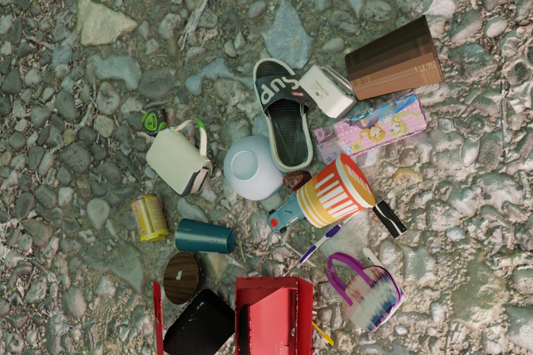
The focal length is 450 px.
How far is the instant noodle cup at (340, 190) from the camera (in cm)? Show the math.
Opposite edges: (303, 214), (364, 175)
Real span parallel to the image plane ≈ 14.8 cm
Apparent span = √((364 − 303)² + (214 − 175)²) = 72 px
Depth = focal length × real span ÷ apparent span = 450 × 14.8 ÷ 72 = 92.5 cm
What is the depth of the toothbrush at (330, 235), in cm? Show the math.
Opposite edges: (299, 263), (356, 212)
Real span parallel to the image plane ≈ 16.4 cm
Apparent span = √((356 − 299)² + (263 − 212)²) = 76 px
Depth = focal length × real span ÷ apparent span = 450 × 16.4 ÷ 76 = 97.1 cm
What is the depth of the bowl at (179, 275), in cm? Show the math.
Opposite edges: (181, 251), (181, 304)
Real span parallel to the image plane ≈ 12.2 cm
Apparent span = 304 − 251 = 53 px
Depth = focal length × real span ÷ apparent span = 450 × 12.2 ÷ 53 = 103.6 cm
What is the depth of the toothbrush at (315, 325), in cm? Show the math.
Opposite edges: (284, 273), (331, 345)
Real span parallel to the image plane ≈ 18.6 cm
Apparent span = √((331 − 284)² + (345 − 273)²) = 86 px
Depth = focal length × real span ÷ apparent span = 450 × 18.6 ÷ 86 = 97.3 cm
